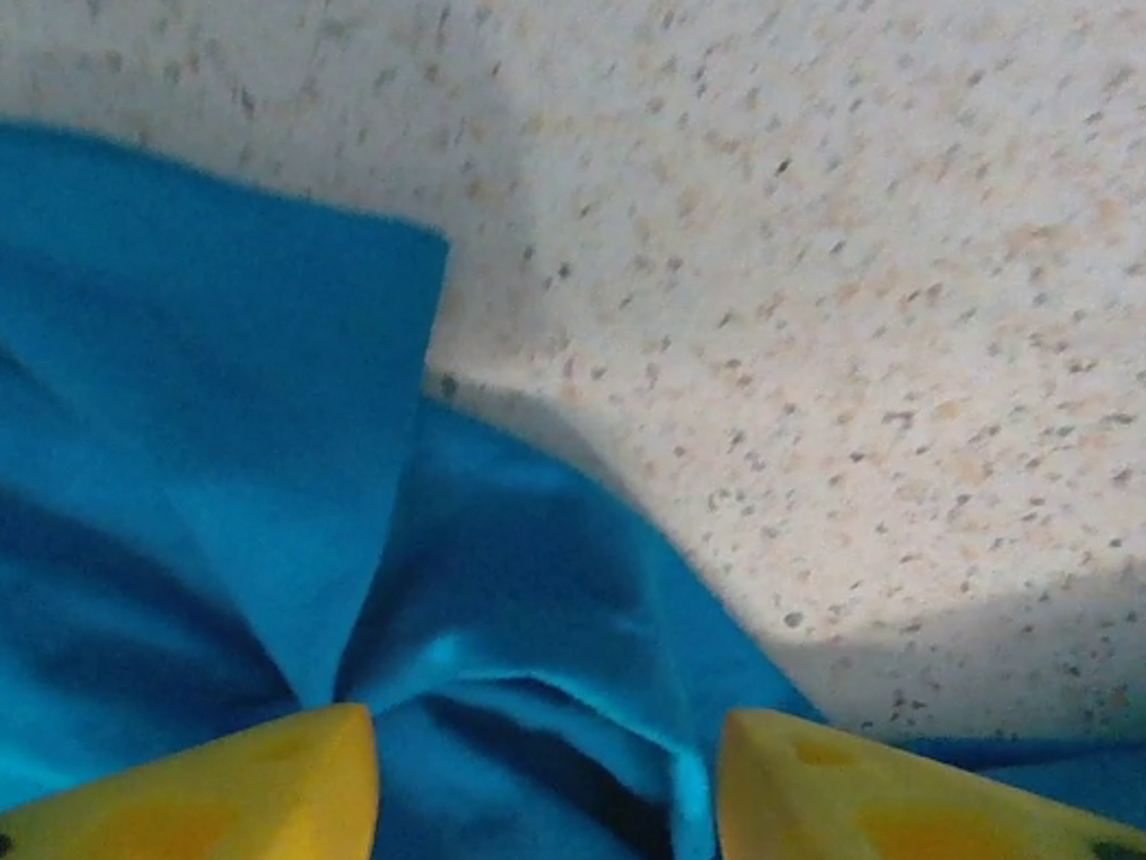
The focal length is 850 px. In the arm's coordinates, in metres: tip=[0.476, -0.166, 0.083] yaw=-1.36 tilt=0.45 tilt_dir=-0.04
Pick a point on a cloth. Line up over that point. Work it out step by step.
Cloth: pixel (165, 508)
Where the gripper would land: (520, 674)
Gap right in the image ≈ -0.059 m
Gap up in the image ≈ 0.020 m
Image right, in the arm's axes = (cos(yaw), sin(yaw)) = (cos(-1.36), sin(-1.36)) = (0.209, -0.978)
Image up, in the arm's axes = (-sin(yaw), cos(yaw)) = (0.978, 0.209)
Move = gap right × image right + gap up × image up = -0.059 × (0.209, -0.978) + 0.020 × (0.978, 0.209) = (0.007, 0.062) m
Goal = tip + move = (0.476, -0.166) + (0.007, 0.062) = (0.483, -0.104) m
Length of the move = √(0.007² + 0.062²) = 0.062 m
Lined up before the move (within 0.02 m)? 0.062 ≥ 0.02, so no
